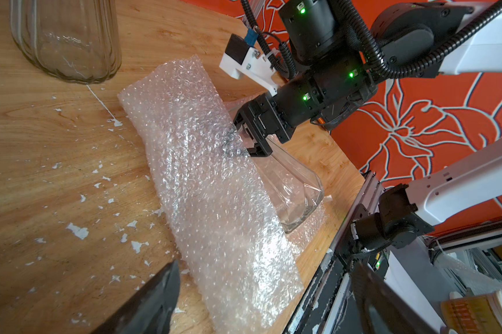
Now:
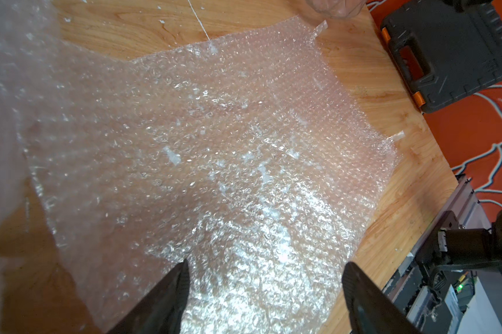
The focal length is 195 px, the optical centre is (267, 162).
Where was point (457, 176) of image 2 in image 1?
[365, 174]
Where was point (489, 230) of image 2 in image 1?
[379, 216]
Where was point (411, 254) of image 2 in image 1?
[331, 250]
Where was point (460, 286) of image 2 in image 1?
[377, 263]
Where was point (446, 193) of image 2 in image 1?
[355, 191]
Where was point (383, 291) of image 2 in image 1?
[308, 290]
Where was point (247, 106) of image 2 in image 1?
hidden
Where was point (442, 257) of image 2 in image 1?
[355, 244]
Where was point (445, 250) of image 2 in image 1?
[357, 238]
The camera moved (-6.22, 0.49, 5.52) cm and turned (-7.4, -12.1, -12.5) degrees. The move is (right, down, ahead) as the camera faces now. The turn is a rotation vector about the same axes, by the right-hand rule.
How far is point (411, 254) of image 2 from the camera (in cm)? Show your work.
Same point in image 1: (331, 250)
Lens distortion: small, but non-square pixels can throw off triangulation
Depth ~ 30.8 cm
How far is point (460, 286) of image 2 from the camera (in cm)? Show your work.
Same point in image 1: (377, 263)
Lens distortion: small, but non-square pixels can throw off triangulation
Depth ~ 34.9 cm
